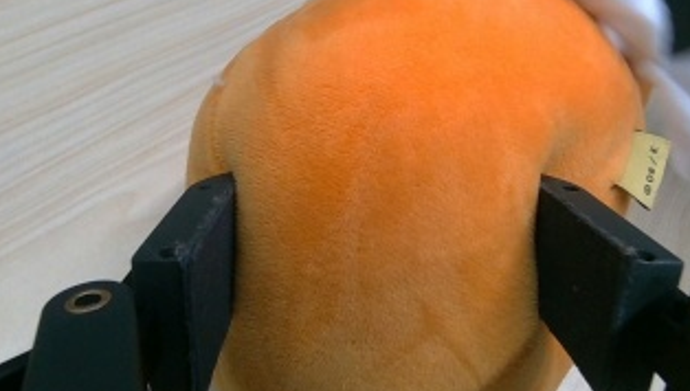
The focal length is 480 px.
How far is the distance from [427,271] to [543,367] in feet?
0.107

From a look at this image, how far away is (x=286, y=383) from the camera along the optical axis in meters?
0.085

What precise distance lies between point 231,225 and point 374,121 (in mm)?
31

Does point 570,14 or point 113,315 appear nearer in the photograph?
point 113,315

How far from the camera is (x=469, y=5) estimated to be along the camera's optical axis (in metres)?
0.090

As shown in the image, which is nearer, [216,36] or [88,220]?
[88,220]

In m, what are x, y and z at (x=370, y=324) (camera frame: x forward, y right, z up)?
(0.082, 0.004, -0.022)

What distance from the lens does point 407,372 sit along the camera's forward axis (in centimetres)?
8.3

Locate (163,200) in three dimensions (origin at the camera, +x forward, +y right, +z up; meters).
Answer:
(0.184, -0.070, -0.002)

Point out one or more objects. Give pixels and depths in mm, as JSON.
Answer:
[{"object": "orange plush toy", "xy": [423, 183], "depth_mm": 82}]

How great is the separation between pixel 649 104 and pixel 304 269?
102 mm

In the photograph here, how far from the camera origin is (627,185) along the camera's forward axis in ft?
0.334

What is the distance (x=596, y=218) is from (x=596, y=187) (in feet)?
0.089

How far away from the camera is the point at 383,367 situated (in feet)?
0.271

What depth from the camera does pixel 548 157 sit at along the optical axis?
0.298 feet

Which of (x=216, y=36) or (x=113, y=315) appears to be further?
(x=216, y=36)

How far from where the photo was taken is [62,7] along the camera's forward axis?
242 mm

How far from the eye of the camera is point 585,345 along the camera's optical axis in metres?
0.076
